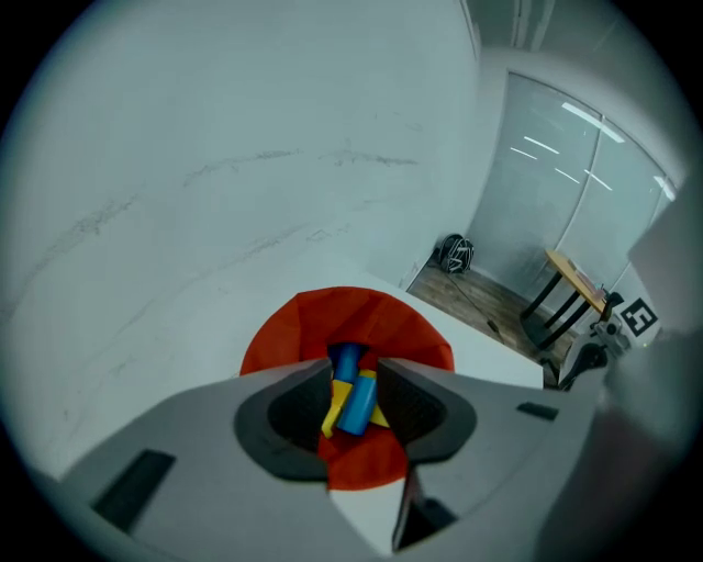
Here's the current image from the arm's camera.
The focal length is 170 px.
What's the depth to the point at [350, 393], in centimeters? 16.0 centimeters
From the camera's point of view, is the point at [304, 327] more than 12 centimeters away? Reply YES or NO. YES
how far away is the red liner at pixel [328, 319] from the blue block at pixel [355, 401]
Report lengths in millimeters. 92 millimeters
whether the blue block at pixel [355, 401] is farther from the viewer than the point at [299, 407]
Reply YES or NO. YES
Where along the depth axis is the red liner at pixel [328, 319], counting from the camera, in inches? 7.2 inches
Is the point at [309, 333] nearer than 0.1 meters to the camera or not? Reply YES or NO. NO
